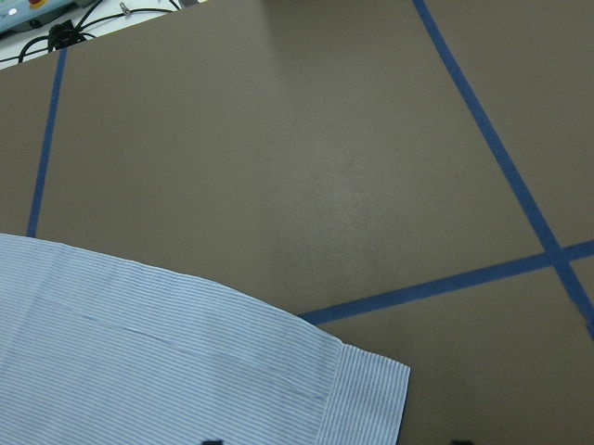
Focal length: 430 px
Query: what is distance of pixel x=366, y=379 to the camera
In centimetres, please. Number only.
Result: 26.4
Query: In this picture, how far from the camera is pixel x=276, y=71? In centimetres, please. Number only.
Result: 41.7
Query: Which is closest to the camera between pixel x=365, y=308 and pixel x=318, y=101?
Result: pixel x=365, y=308
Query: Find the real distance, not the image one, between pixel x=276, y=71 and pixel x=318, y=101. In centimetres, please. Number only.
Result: 6.3
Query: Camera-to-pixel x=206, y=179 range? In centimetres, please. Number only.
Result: 37.1
